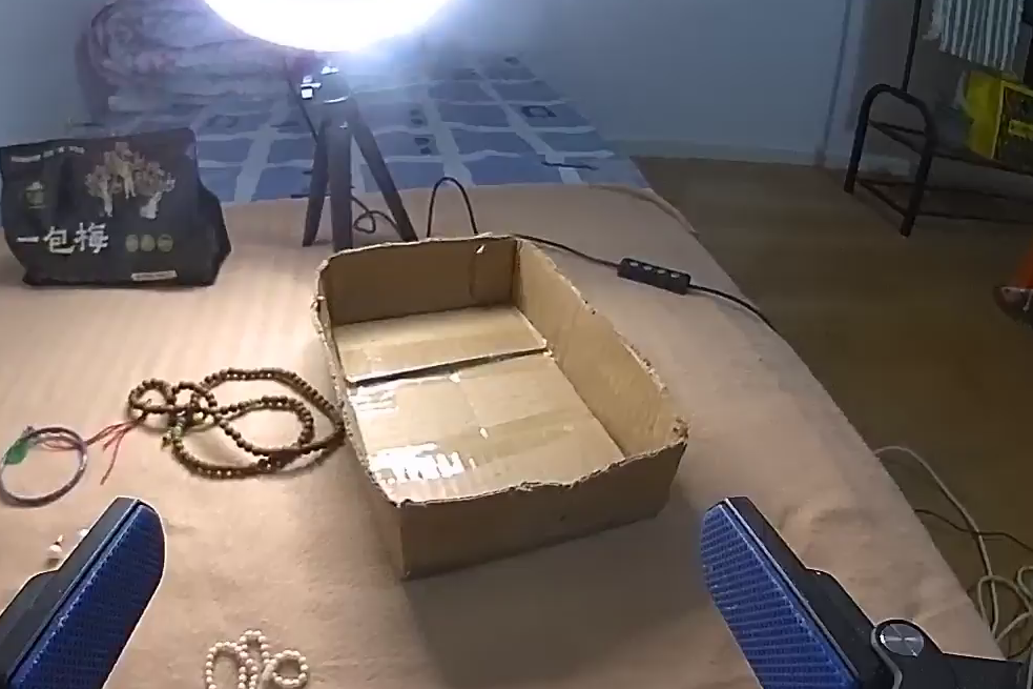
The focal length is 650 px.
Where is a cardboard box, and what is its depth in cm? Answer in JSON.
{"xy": [505, 425], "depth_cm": 41.3}
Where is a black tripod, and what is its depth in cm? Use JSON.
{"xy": [330, 174], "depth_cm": 54.5}
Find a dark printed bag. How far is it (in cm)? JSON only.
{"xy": [90, 211], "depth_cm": 55.7}
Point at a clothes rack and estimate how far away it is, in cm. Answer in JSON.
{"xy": [920, 145], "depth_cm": 142.1}
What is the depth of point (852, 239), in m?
1.459
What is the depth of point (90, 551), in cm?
8.4
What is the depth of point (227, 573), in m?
0.317
